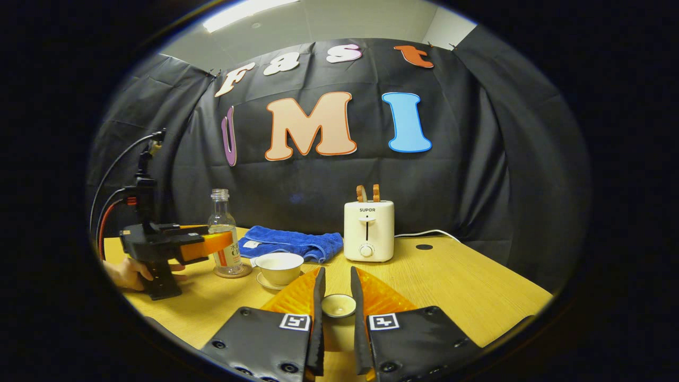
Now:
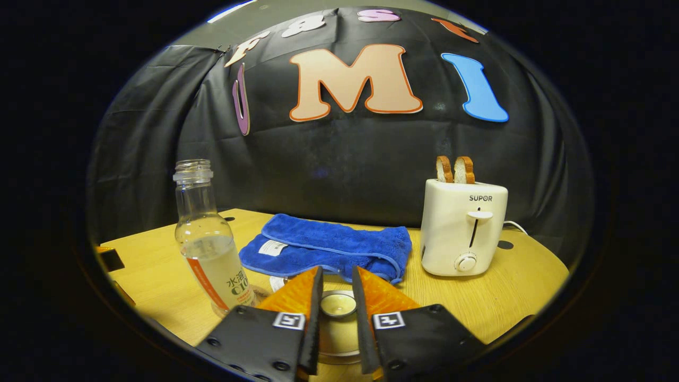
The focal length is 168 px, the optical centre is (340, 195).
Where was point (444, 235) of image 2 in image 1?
[352, 234]
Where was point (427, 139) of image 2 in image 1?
[359, 173]
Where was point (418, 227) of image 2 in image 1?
hidden
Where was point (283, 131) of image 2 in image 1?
[260, 166]
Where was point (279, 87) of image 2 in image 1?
[258, 129]
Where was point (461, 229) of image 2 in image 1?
[359, 229]
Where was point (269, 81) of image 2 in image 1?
[251, 122]
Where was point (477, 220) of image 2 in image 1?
[367, 223]
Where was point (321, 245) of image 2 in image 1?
[282, 242]
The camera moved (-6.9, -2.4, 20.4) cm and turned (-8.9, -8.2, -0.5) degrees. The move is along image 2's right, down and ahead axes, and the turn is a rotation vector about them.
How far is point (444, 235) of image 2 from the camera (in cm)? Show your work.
Match in image 1: (352, 234)
Lens distortion: too large to triangulate
Estimated depth ≈ 20.8 cm
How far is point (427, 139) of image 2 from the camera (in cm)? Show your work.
Match in image 1: (359, 173)
Lens distortion: too large to triangulate
Estimated depth ≈ 36.7 cm
